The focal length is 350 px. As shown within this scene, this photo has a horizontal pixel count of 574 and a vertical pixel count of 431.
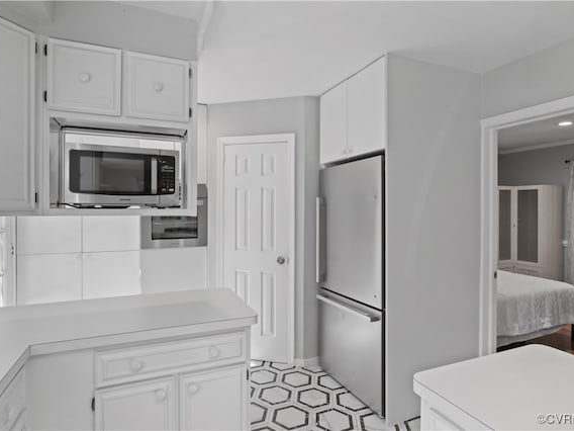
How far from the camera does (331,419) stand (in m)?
2.37

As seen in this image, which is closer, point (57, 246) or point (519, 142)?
point (57, 246)

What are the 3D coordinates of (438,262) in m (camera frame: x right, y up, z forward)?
(1.04, -0.32, 2.48)

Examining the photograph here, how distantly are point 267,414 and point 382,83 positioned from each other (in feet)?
7.68

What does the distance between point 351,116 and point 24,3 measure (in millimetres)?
1998

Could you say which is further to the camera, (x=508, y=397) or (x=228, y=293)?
(x=228, y=293)

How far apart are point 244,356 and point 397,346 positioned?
1136 millimetres

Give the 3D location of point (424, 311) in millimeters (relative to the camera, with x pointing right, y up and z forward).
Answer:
(935, -649, 2434)

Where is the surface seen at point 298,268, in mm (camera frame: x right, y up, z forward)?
(101, -476, 3177)

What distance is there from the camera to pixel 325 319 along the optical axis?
10.0 ft

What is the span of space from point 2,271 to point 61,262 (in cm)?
49

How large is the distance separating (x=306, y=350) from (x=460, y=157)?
203cm

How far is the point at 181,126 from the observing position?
190 centimetres

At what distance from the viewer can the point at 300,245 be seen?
10.4 feet

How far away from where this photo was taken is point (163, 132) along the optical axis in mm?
1915

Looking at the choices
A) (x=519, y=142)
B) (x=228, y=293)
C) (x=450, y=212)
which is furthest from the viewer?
(x=519, y=142)

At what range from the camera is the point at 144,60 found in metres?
1.82

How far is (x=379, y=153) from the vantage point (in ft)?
7.98

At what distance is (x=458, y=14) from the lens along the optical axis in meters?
1.86

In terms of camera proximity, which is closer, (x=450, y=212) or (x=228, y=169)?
(x=450, y=212)

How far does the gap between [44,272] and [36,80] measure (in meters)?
2.10

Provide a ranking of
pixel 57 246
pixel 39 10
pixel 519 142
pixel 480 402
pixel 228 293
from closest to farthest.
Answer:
pixel 480 402 → pixel 39 10 → pixel 228 293 → pixel 57 246 → pixel 519 142

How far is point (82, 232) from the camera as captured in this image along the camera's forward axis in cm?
320
